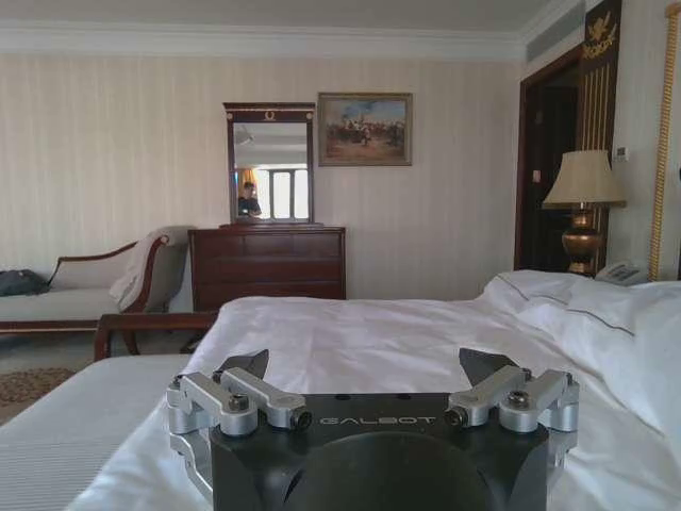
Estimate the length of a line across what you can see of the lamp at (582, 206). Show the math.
Physical size ≈ 58.4 cm
Opposite edges: (565, 248), (606, 151)
Apparent size = √((606 - 565)² + (248 - 151)²) = 105 px
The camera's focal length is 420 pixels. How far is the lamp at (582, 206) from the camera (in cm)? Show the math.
Distance from the camera = focal length · physical size / apparent size = 420 · 58.4 / 105 = 233.6 cm
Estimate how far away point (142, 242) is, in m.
2.989
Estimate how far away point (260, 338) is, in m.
1.178
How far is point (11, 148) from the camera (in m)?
3.354
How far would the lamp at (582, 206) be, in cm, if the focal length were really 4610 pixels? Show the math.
Distance from the camera = focal length · physical size / apparent size = 4610 · 58.4 / 105 = 2564.0 cm
